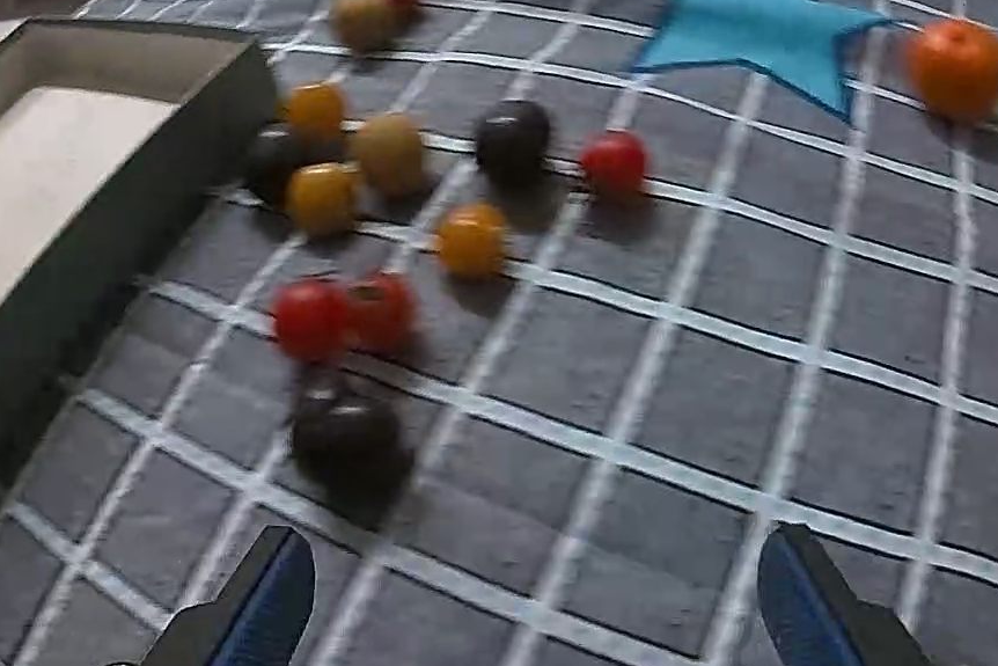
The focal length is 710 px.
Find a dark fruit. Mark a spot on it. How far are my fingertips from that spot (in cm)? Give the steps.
Where the fingertips would meet: at (539, 548), depth ~ 12.9 cm
Dark fruit: at (515, 133), depth ~ 20.2 cm
Forward = object depth - fingertip depth = 20.2 - 12.9 = 7.3 cm
Right of the fingertips ~ -0.6 cm
Down from the fingertips ~ -10.1 cm
Distance = sqrt(forward**2 + right**2 + down**2) = sqrt(7.3**2 + (-0.6)**2 + (-10.1)**2) = 12.5 cm
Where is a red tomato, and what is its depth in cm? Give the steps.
Pixel: (309, 310)
Edge pixels: (311, 277), (311, 363)
Span in pixels = 363 - 277 = 86 px
Actual span ~ 2.2 cm
Depth = focal length * actual span / span in pixels = 710 * 2.2 / 86 = 18.2 cm
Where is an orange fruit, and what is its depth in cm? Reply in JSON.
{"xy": [959, 60], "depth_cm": 19.9}
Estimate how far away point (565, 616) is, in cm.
14.6
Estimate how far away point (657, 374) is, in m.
0.18
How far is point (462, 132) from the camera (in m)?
0.23
